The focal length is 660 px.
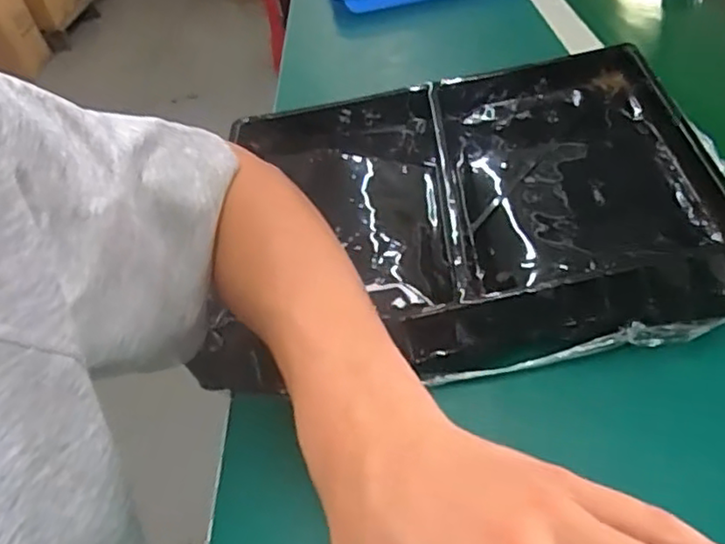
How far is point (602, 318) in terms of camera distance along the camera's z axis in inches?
15.60

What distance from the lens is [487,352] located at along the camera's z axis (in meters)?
0.409

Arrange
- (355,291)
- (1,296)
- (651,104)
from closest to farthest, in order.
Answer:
(1,296) < (355,291) < (651,104)

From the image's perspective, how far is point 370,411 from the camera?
0.881 feet

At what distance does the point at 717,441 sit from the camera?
36.2 cm

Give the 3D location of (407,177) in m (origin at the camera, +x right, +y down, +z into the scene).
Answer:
(0.041, -0.081, 0.562)

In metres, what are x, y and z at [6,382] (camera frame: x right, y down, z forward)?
(-0.130, 0.040, 0.266)

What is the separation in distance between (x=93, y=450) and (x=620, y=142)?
0.433 meters

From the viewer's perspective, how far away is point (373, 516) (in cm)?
23.4

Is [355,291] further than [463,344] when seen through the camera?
No

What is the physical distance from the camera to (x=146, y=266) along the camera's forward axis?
1.109 feet

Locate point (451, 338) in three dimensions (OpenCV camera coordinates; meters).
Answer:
(0.057, 0.040, 0.409)

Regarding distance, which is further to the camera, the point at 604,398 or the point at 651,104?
the point at 651,104

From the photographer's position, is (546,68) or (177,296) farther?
(546,68)

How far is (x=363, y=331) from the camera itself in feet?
1.016

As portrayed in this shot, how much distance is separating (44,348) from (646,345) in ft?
1.070

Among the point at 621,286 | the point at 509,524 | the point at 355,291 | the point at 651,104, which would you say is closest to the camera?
the point at 509,524

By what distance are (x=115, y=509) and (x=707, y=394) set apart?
0.321 meters

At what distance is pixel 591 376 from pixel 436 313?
0.342 feet

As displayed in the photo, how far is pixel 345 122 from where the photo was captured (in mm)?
617

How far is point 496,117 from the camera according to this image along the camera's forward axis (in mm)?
599

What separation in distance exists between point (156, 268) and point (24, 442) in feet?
0.329

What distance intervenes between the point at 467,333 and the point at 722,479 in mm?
164
